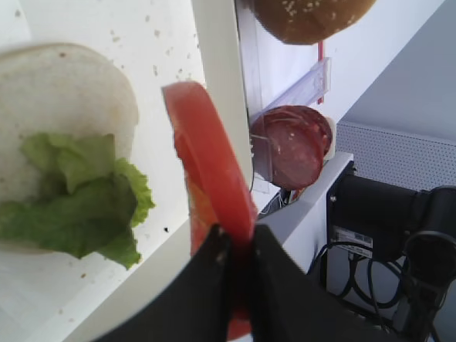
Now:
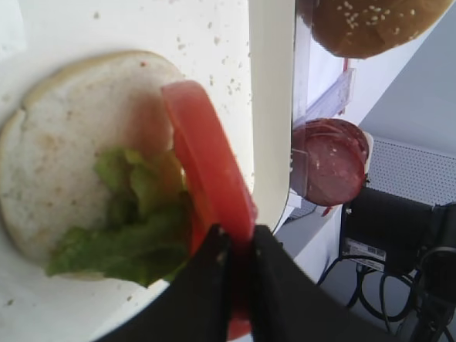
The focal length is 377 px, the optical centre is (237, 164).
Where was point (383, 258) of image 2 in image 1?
[371, 244]
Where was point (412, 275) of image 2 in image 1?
[400, 262]
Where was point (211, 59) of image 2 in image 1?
[153, 51]
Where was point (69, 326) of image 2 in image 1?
[19, 297]
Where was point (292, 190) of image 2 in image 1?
[258, 175]
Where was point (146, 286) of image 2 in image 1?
[79, 258]
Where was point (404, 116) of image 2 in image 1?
[415, 107]
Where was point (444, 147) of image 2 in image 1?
out of view
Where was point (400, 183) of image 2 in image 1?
[414, 174]
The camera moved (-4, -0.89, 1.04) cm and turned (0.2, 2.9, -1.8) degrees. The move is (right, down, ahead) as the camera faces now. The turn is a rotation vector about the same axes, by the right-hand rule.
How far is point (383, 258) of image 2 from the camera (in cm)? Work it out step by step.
In image 1: (371, 244)
Lens distortion: small
Corrected for the turn = (371, 244) rotated by (-0.2, -2.9, 1.8) degrees = (347, 248)
Parallax in x = 347 - 383 = -36 px
Pixels from centre = 347 - 237 = 110 px
Depth = (focal length * move right - pixels from centre * move ahead) / parallax = (377 * (-4) - 110 * 1.04) / (-36) = (-1508 - 114.4) / (-36) = -1622.4 / (-36) = 45.1 cm
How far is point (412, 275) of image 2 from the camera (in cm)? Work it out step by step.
In image 1: (400, 262)
Lens distortion: small
Corrected for the turn = (400, 262) rotated by (-0.2, -2.9, 1.8) degrees = (375, 266)
Parallax in x = 375 - 412 = -37 px
Pixels from centre = 375 - 237 = 138 px
Depth = (focal length * move right - pixels from centre * move ahead) / parallax = (377 * (-4) - 138 * 1.04) / (-37) = (-1508 - 143.52) / (-37) = -1651.52 / (-37) = 44.6 cm
